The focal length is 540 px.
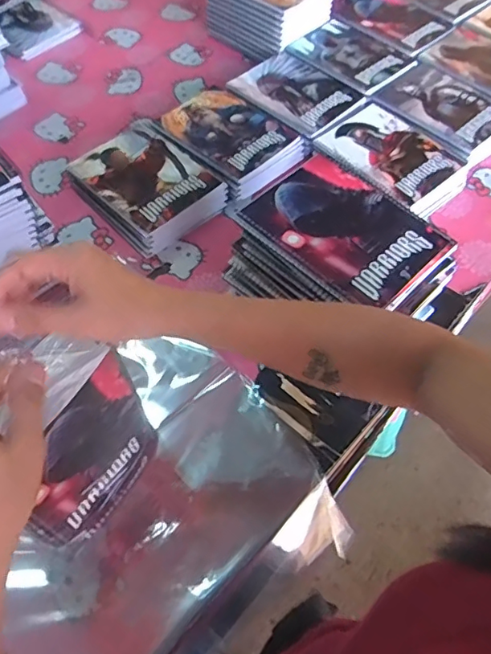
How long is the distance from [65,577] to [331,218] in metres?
0.48

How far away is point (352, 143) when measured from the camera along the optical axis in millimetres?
872

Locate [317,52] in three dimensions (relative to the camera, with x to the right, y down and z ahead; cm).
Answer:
(14.1, -54.0, 102.8)

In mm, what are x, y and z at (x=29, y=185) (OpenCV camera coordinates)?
(-361, -238, 891)

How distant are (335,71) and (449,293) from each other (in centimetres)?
49.9

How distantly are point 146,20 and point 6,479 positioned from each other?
44.95 inches

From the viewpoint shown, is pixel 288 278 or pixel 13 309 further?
pixel 288 278

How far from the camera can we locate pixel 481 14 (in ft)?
3.71

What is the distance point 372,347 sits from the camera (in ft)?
1.39

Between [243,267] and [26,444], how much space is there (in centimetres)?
37.1

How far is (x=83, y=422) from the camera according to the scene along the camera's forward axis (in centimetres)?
50.3

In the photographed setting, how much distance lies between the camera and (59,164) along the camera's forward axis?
906mm

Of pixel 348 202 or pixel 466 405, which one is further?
pixel 348 202

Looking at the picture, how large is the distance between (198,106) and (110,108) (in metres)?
0.20

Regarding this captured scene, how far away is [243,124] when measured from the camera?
0.89m

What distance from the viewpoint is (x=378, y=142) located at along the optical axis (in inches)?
34.93

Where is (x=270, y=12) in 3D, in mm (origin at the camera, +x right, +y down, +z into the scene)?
(47, -598, 990)

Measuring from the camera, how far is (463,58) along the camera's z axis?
3.438 feet

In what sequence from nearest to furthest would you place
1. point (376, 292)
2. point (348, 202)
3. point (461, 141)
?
point (376, 292) < point (348, 202) < point (461, 141)

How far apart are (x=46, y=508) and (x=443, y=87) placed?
0.96 meters

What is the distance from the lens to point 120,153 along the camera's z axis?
847 mm

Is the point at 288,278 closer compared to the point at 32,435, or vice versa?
the point at 32,435

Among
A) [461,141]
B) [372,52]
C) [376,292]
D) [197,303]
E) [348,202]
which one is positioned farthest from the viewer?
[372,52]
